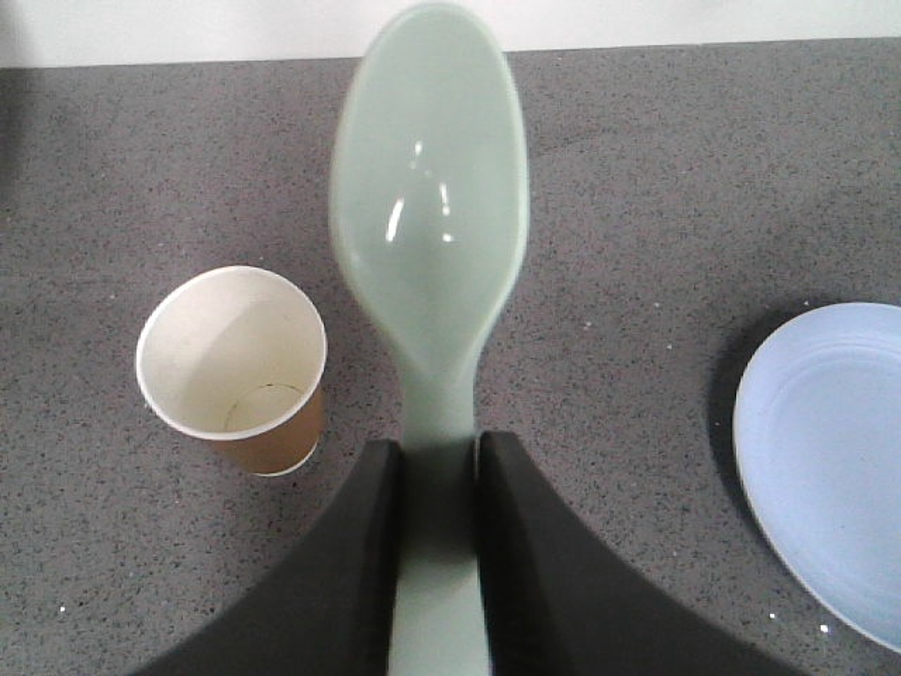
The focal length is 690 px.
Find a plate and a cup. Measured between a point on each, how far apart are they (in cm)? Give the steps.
Plate: pixel (831, 457), depth ≈ 44.6 cm
Cup: pixel (235, 366), depth ≈ 41.9 cm
Difference across the image ≈ 37.6 cm
Depth difference = 44.6 - 41.9 = 2.7 cm
Straight-line distance = √(difference across the image² + depth difference²) = √(37.6² + 2.7²) = 37.7 cm
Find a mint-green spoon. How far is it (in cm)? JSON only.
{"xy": [430, 227], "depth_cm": 12.1}
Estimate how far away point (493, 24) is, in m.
0.59
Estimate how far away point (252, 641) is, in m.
0.06
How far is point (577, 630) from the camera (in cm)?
6.5
